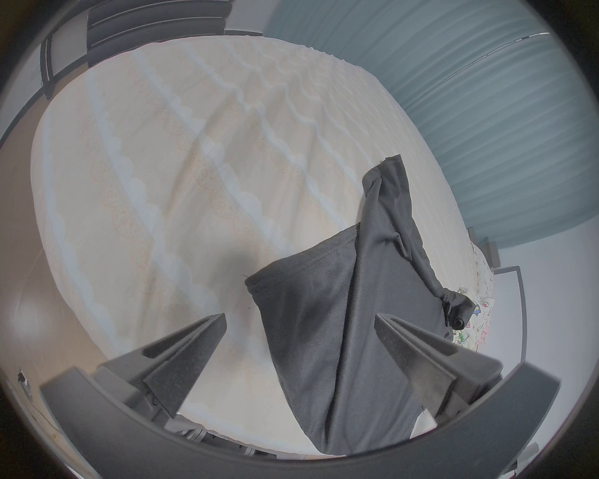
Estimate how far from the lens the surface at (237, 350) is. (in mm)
100 millimeters
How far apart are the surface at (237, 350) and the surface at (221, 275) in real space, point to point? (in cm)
5.7 centimeters
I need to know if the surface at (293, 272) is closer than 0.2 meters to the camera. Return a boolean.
true
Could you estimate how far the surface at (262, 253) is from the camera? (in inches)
5.0 inches
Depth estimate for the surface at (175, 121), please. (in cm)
10.9 centimeters
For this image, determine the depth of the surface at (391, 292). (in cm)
19.3 centimeters
